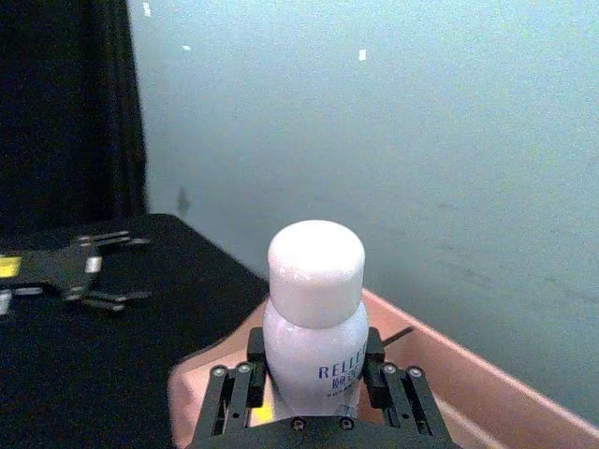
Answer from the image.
lens-to-facial cleanser at <315, 319> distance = 4.6 inches
greater camera distance (the spot at pixel <215, 176>, the spot at pixel <551, 38>) = The spot at pixel <215, 176>
closer one (the spot at pixel <194, 369>, the spot at pixel <87, 43>) = The spot at pixel <194, 369>
camera range to the spot at pixel <312, 408> = 5.5 inches
